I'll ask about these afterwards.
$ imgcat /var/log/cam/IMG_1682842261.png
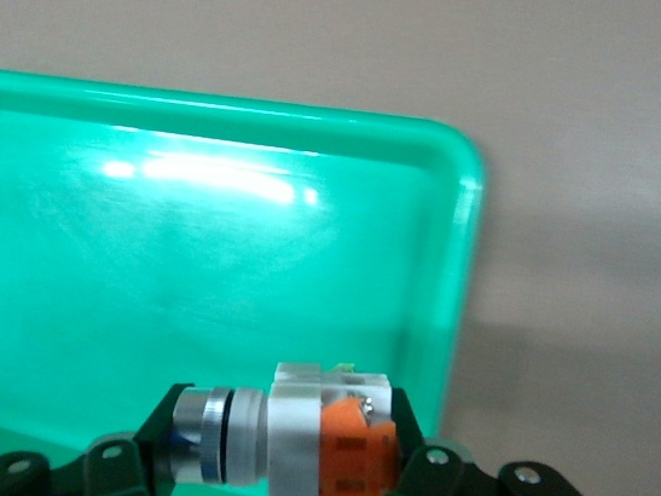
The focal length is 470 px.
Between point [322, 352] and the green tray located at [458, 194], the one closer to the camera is the green tray located at [458, 194].
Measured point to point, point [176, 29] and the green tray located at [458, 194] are 182 millimeters apart.
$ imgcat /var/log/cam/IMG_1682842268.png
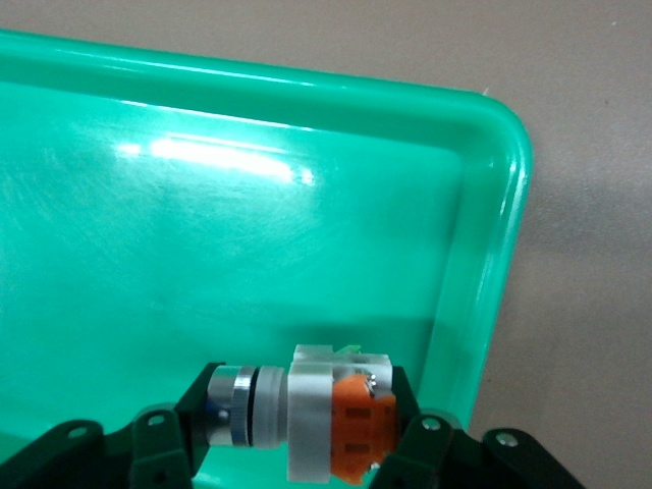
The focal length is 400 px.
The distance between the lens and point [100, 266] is 218 millimeters.
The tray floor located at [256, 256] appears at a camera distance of 204 millimeters.
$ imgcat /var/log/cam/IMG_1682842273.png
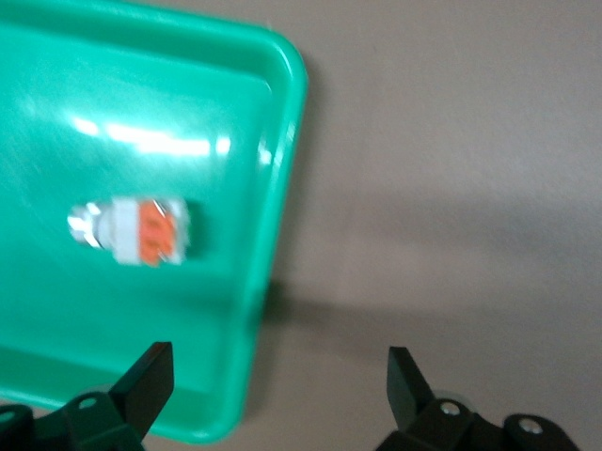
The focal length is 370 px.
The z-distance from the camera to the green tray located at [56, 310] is 247 millimeters.
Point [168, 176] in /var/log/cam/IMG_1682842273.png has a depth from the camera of 227 millimeters.
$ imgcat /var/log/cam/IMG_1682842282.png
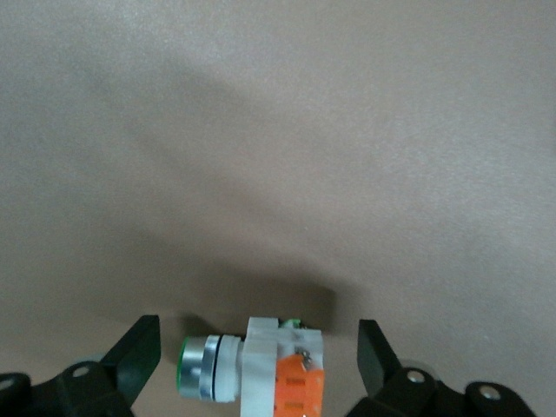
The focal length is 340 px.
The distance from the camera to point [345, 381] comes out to 164 millimeters.
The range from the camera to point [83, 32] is 135 millimeters.
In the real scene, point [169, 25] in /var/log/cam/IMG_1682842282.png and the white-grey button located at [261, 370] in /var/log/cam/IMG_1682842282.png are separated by 142 millimeters, point to point.
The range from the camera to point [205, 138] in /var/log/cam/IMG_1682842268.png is 198 millimeters.
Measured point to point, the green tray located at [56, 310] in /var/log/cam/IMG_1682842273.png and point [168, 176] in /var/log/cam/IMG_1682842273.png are 124 millimeters apart.
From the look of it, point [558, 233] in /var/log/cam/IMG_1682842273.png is 220 millimeters from the camera.
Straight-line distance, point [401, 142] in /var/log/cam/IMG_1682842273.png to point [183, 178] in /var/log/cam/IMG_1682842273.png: 135 millimeters.
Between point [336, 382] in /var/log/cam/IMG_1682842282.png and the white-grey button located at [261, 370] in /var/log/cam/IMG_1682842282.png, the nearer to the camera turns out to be the white-grey button located at [261, 370] in /var/log/cam/IMG_1682842282.png.
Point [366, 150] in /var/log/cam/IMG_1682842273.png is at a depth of 219 millimeters.
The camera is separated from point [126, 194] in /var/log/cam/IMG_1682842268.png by 208 millimeters.
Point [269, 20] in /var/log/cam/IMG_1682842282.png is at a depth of 133 millimeters.
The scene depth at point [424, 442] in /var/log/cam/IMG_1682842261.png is 124 millimeters.
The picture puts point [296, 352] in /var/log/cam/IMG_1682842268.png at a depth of 146 millimeters.
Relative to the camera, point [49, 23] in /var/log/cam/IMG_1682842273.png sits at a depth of 211 millimeters.
